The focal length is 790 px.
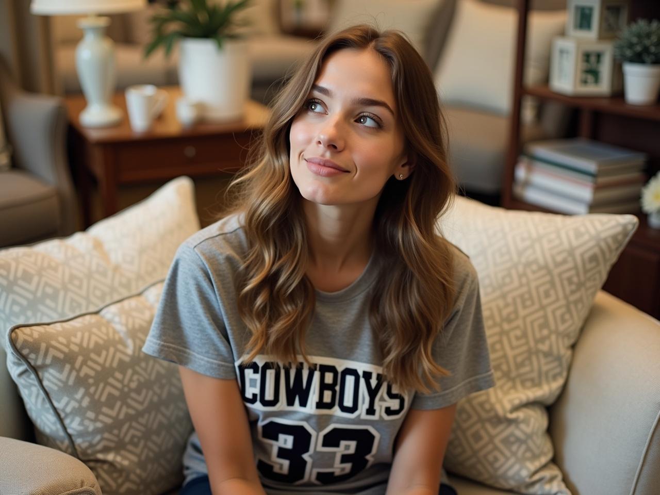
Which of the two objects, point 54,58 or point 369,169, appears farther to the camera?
point 54,58

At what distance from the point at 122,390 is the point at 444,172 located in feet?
1.97

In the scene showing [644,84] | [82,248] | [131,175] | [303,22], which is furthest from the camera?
[303,22]

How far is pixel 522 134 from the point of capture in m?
2.99

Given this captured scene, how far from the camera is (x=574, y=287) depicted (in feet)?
4.59

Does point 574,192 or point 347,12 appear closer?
point 574,192

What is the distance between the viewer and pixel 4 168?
106 inches

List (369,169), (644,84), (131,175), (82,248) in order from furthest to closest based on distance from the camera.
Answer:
1. (131,175)
2. (644,84)
3. (82,248)
4. (369,169)

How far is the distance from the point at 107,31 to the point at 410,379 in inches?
154

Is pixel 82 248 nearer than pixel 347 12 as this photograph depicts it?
Yes

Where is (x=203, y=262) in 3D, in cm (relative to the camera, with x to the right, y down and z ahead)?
(-18, 2, 114)

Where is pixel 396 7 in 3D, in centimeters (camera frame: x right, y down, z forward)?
(32, -116, 380)

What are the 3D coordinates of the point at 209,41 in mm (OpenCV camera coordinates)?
(-415, -708, 2703)

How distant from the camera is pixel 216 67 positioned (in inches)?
108

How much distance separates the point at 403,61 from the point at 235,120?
182 cm

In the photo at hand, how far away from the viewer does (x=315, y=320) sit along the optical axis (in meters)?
1.21

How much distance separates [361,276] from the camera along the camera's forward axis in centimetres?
124

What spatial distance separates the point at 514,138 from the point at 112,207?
1.39 m

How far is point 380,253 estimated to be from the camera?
1265 millimetres

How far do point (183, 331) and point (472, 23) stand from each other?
2.69m

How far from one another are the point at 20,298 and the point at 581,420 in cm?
94

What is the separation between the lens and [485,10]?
3.48 metres

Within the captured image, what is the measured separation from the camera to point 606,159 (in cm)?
242
